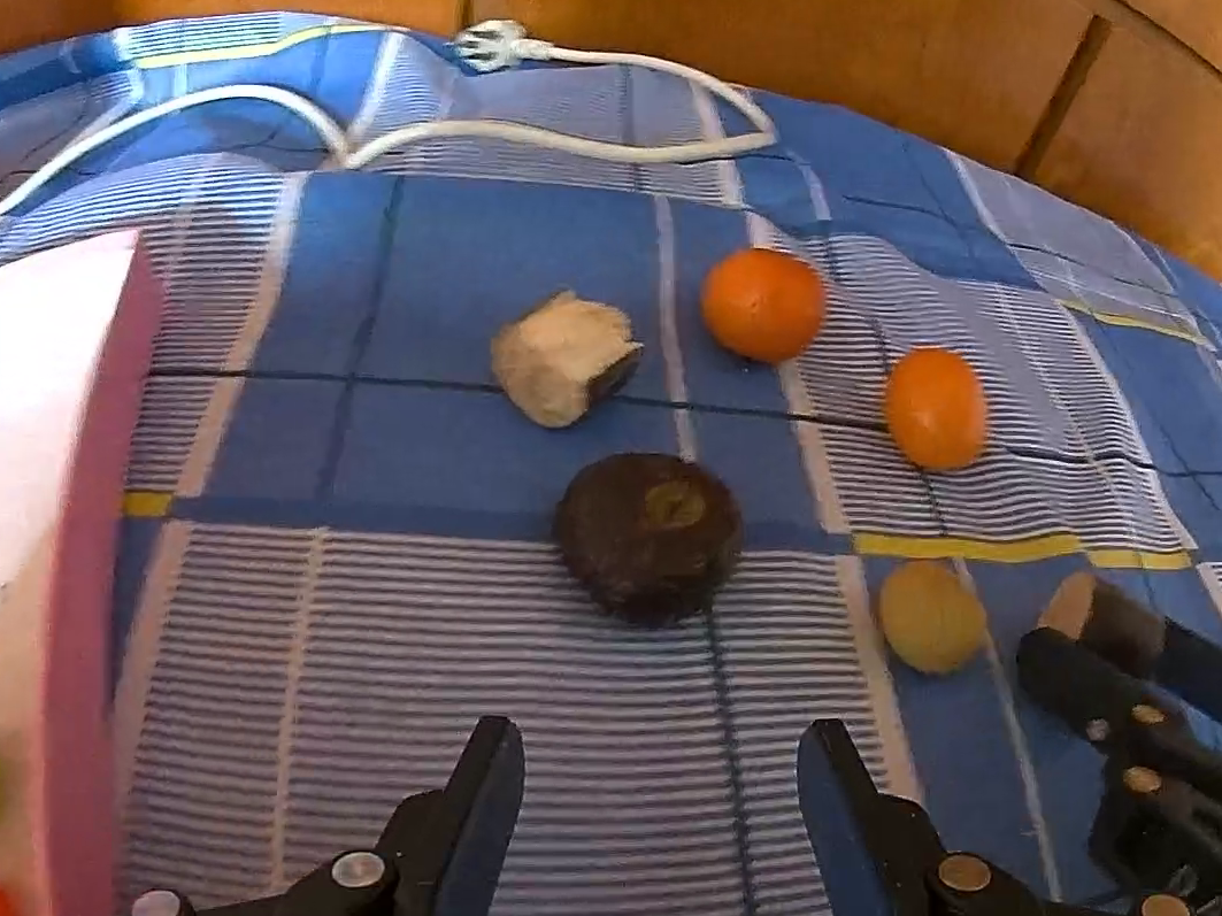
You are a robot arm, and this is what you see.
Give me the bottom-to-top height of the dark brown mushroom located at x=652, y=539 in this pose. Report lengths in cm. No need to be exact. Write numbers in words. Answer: Two centimetres
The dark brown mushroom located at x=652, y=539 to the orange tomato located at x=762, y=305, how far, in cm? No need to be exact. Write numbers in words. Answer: Nine centimetres
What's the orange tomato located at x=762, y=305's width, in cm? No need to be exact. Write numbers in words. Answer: Four centimetres
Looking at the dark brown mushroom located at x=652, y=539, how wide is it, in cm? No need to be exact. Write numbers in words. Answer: Four centimetres
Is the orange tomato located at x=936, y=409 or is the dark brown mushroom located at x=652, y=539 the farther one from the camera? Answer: The orange tomato
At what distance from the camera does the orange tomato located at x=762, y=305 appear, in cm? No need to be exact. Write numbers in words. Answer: Twenty centimetres
